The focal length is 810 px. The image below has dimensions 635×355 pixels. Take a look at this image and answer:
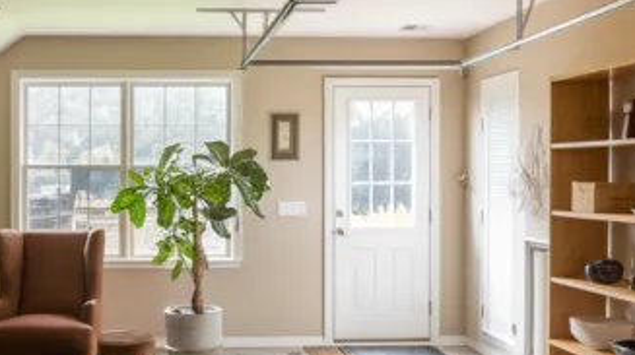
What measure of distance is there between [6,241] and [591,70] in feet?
12.6

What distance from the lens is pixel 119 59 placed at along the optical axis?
6482mm

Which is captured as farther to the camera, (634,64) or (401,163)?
(401,163)

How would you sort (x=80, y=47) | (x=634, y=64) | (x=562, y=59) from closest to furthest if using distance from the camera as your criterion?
(x=634, y=64), (x=562, y=59), (x=80, y=47)

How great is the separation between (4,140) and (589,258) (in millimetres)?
4327

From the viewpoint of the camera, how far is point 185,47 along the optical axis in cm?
661

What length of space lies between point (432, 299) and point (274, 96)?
7.01ft

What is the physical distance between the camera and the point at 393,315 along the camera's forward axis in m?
6.84

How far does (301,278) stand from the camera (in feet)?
22.0

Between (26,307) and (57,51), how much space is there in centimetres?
217

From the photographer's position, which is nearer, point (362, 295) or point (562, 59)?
point (562, 59)

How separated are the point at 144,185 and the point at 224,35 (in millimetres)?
1465

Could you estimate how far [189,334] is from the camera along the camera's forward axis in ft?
18.6

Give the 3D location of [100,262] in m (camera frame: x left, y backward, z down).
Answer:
(1.52, -5.44, 0.59)

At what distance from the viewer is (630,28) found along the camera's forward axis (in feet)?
15.8

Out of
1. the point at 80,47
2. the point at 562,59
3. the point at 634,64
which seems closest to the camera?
the point at 634,64

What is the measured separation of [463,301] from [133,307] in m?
2.74

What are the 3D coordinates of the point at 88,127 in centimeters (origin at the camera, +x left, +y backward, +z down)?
(189, -649, -42)

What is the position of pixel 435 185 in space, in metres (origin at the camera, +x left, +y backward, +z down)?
(-0.94, -6.91, 0.08)

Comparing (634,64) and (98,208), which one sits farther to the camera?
(98,208)

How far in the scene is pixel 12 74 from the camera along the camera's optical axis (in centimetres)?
628

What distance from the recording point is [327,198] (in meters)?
6.75

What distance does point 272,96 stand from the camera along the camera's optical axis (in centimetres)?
673
